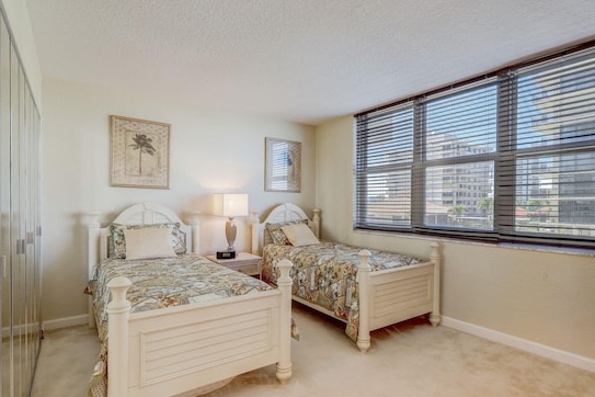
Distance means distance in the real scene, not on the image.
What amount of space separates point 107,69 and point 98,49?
0.39m

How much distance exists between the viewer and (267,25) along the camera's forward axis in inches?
89.5

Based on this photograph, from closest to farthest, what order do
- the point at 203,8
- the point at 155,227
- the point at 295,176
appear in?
the point at 203,8
the point at 155,227
the point at 295,176

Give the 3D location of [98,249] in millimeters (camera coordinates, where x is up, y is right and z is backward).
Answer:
(-505, -1955, -3305)

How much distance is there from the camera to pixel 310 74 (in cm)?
305

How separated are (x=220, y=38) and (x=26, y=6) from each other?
116 cm

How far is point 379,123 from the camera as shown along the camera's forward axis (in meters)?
4.11

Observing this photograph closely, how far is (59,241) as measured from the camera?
3.28 meters

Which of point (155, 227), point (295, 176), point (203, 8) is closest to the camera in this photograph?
point (203, 8)

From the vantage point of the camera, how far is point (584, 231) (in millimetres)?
2390

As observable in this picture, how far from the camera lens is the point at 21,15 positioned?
1997 mm

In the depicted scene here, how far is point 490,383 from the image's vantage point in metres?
2.13

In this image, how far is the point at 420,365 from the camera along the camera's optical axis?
2.39 m

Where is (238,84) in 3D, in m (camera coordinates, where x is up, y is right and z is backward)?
(1.13, -0.58, -3.35)

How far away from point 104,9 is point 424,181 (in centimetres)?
310

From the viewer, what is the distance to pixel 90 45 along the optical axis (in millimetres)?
2621

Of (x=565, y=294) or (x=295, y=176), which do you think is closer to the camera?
(x=565, y=294)

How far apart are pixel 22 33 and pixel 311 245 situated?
10.3ft

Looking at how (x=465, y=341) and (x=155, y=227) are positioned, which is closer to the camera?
(x=465, y=341)

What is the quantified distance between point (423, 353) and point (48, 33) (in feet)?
12.1

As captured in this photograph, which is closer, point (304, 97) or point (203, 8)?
point (203, 8)

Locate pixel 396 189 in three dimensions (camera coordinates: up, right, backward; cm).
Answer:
(11, 117, -387)

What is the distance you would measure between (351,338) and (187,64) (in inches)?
108
